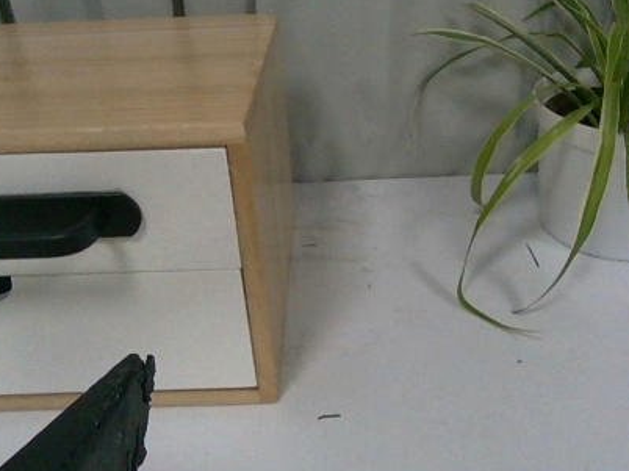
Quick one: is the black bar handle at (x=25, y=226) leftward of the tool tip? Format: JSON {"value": true}
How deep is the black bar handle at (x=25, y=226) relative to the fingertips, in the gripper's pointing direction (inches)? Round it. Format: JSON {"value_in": 8}
